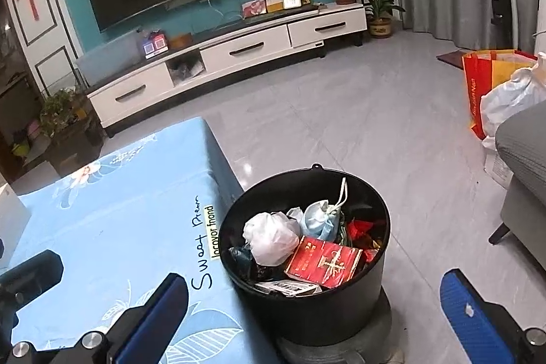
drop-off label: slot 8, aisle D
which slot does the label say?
The label says slot 8.
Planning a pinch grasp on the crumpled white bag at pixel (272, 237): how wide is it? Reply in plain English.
About 68 millimeters, judging by the image.
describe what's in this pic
A living room with a black bin full of rubbish beside a blue-covered table, a long white cabinet along the far wall and a grey sofa at the right.
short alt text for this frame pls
Full black bin in a living room
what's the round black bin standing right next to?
the table with the blue cloth
